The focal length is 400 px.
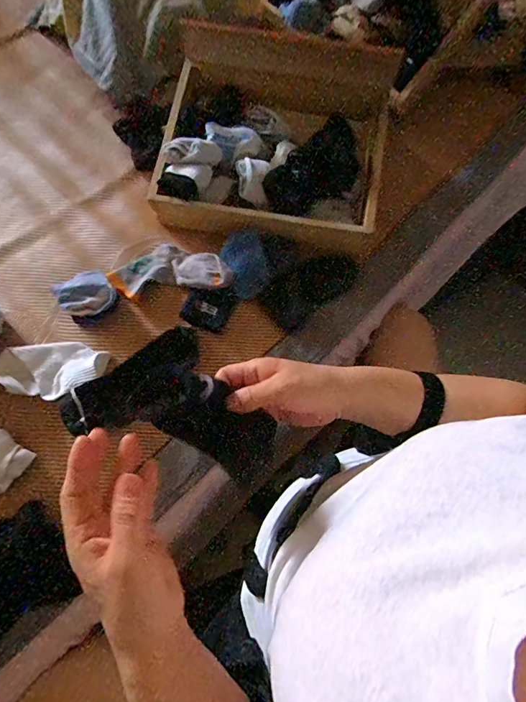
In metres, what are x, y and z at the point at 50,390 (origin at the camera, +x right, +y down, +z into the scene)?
(-0.294, 0.055, 0.558)

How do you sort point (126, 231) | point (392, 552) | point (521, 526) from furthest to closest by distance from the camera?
point (126, 231) → point (392, 552) → point (521, 526)

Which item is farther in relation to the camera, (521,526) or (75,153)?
(75,153)

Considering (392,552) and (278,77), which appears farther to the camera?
(278,77)

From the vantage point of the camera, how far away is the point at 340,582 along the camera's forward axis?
0.812 ft

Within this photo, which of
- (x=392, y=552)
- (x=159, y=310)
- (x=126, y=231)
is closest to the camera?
(x=392, y=552)

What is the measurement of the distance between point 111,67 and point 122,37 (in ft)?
0.189

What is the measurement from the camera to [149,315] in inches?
24.90

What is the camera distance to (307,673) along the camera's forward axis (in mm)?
222

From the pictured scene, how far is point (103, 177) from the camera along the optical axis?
74.0 centimetres

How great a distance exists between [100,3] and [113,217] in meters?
0.450

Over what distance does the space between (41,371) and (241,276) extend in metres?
0.326

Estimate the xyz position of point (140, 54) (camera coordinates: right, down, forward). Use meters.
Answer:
(-0.230, -0.558, 0.759)

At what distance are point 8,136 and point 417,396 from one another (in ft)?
2.867

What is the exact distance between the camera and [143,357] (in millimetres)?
620

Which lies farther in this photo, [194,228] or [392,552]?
[194,228]

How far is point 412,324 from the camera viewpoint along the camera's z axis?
0.687 metres

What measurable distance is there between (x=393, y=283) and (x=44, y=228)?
23.58 inches

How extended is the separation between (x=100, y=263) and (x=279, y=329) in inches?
12.61

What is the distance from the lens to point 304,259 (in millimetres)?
662

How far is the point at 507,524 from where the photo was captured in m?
0.215

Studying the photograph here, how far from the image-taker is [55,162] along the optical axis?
75.6cm

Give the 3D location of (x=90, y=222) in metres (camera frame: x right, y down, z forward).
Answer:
(-0.301, -0.225, 0.705)
